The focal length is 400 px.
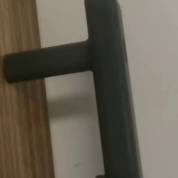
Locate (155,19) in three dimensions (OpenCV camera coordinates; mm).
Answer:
(41, -43, 249)

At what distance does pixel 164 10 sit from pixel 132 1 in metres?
0.021

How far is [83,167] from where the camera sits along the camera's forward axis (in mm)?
244

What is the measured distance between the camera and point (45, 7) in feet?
0.882

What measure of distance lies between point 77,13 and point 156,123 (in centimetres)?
8.7

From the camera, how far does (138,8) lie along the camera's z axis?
25.3 centimetres

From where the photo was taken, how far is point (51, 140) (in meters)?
0.248

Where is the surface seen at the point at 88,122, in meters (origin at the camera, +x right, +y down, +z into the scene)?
(0.000, 0.021, 0.248)

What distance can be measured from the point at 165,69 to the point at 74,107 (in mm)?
61

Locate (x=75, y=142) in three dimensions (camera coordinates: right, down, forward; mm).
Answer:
(-8, 33, 248)

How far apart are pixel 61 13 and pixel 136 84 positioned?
6.8 cm

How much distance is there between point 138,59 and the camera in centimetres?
24.7

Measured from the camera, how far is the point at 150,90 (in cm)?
24.2

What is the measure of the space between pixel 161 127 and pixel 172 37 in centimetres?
5.5

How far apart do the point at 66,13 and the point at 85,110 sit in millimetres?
64

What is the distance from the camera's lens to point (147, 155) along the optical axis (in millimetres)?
235

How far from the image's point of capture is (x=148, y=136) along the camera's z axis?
23.7cm

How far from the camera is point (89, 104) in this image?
0.820 ft
